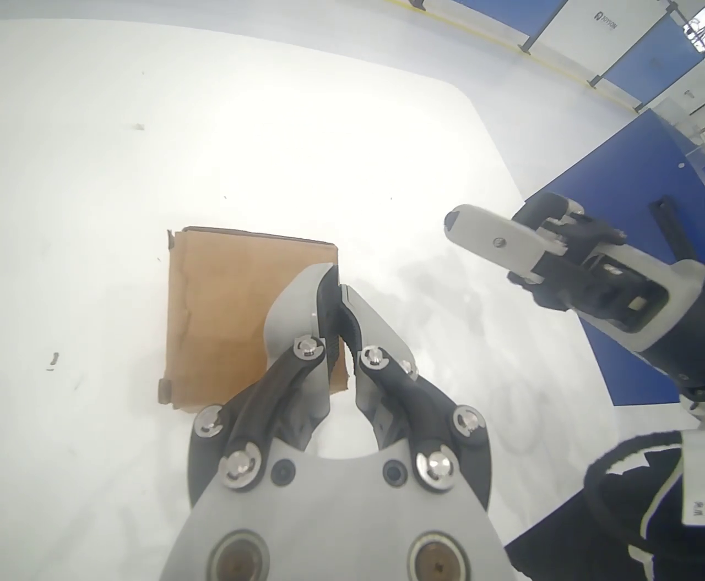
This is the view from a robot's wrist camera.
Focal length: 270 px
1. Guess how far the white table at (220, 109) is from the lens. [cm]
26.8 centimeters
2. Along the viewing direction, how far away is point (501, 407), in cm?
24.7 centimeters
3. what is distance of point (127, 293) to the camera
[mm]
182 millimeters
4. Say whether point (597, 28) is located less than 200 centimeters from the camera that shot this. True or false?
false
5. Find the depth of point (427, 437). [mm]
65 millimeters
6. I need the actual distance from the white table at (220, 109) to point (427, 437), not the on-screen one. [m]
0.340 meters
